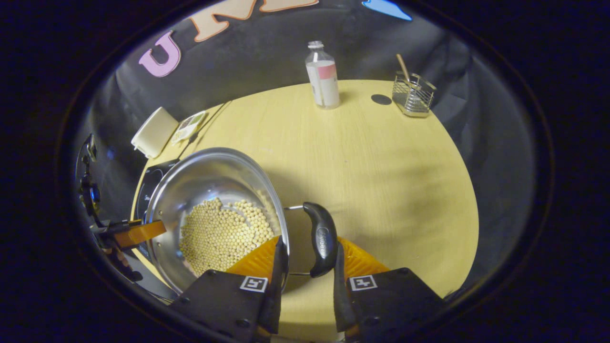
Can you estimate how far the bottle located at [322, 76] is from point [235, 236]? Tell me briefly.
Answer:
Around 366 mm.
Can you estimate how far point [344, 123] is from point [279, 272]? Tell me briefly.
Answer:
Around 321 mm.
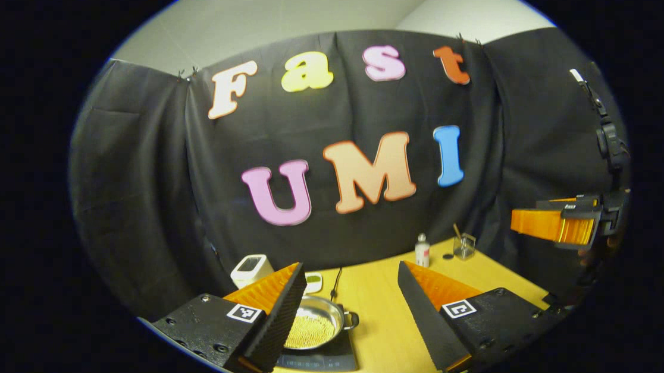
Can you estimate how far point [337, 266] is from the yellow table located at [378, 319]? Tell me briefly.
Answer:
Around 402 mm.
Can you estimate how far point [392, 117] is from point [493, 228]? Tell me briefly.
Answer:
Around 905 mm.
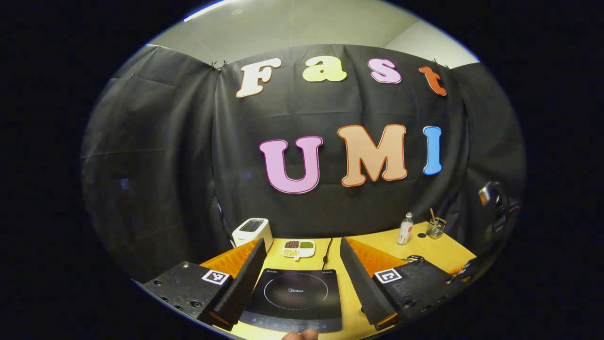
Can you estimate how far point [314, 157] is from point [238, 165]? Tell me briefly.
Answer:
Around 404 mm.
Can you estimate how far point [422, 126] is from point [187, 109]? Tell me briefly.
Answer:
Around 1303 mm.
